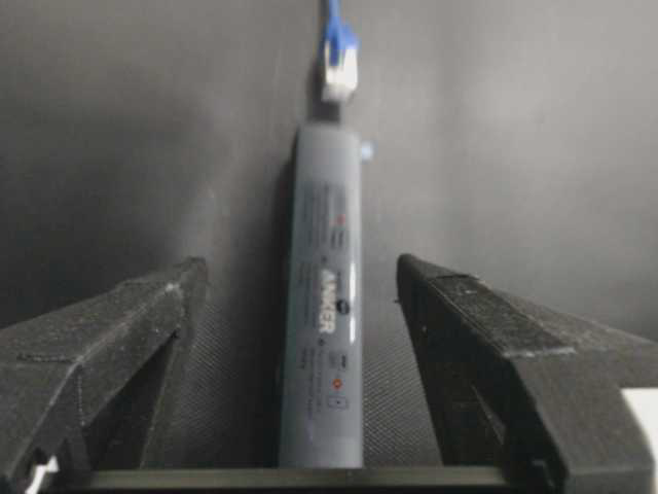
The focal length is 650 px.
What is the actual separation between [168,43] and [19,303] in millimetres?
102

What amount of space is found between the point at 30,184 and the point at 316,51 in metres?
0.109

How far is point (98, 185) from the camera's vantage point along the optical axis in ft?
0.657

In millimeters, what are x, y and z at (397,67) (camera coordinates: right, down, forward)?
(30, -66, 247)

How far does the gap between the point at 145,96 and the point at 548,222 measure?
0.145 meters

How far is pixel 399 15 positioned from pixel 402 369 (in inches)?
5.54

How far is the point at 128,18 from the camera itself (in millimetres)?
229

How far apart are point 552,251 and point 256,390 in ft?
0.373

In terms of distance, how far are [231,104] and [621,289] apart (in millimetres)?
148

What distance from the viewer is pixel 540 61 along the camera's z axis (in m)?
0.261

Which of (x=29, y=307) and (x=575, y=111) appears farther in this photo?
(x=575, y=111)

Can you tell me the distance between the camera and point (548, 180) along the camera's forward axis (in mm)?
238

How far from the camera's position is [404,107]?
0.240 m

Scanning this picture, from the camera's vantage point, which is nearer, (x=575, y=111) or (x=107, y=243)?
(x=107, y=243)

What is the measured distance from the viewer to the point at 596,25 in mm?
271

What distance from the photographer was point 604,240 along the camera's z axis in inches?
9.11

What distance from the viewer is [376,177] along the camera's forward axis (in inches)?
8.90

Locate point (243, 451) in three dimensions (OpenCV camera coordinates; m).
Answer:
(-0.020, 0.056, 0.175)

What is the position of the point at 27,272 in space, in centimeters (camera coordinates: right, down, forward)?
(-8.2, 0.8, 18.5)

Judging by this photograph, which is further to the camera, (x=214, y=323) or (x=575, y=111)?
(x=575, y=111)

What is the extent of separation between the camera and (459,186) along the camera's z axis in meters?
0.231
